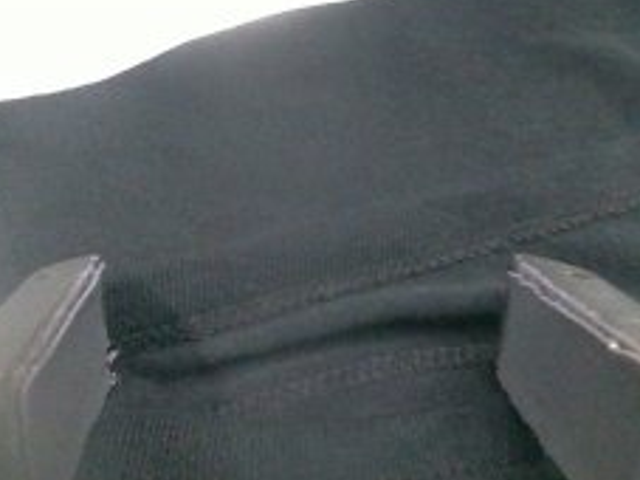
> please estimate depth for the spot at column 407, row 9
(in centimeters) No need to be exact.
17 centimeters from the camera.
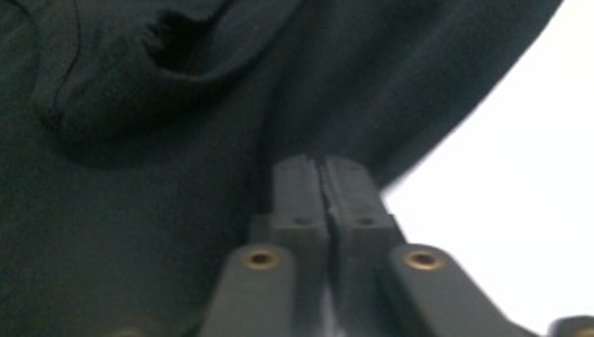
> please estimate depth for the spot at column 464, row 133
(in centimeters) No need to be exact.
13 centimeters from the camera.
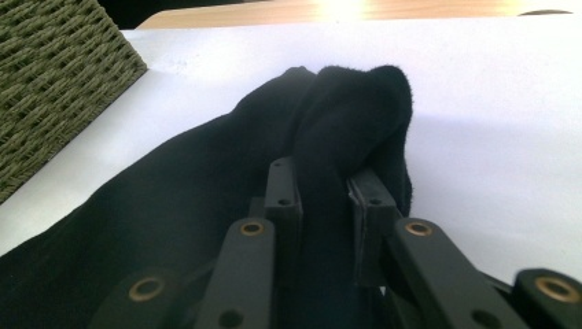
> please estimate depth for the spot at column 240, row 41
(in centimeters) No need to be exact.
31 centimeters from the camera.
